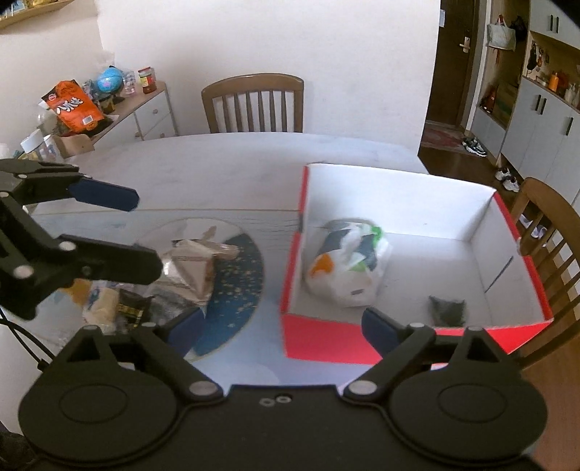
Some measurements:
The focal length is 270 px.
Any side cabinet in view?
Yes
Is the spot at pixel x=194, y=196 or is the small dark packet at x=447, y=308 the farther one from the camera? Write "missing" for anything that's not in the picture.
spot at pixel x=194, y=196
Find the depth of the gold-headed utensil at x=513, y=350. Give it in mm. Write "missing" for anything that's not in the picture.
missing
